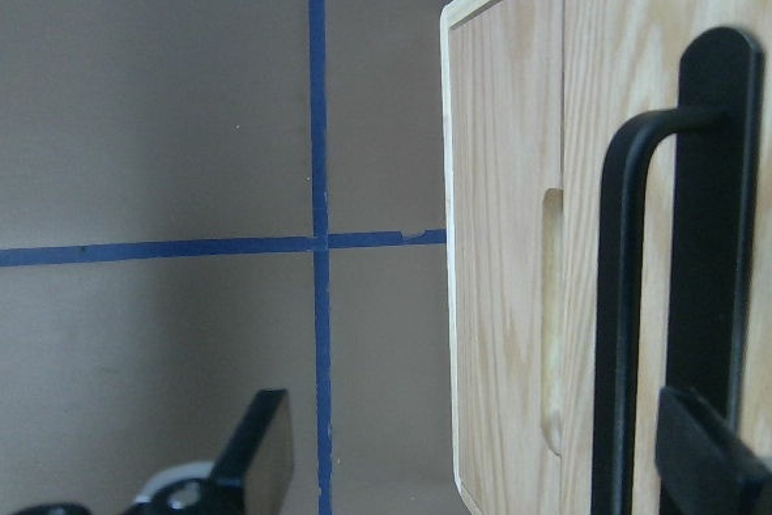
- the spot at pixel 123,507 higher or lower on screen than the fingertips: lower
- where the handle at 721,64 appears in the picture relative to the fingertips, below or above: above
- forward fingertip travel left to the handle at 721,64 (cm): 3.2
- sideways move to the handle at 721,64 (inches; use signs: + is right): 2.8
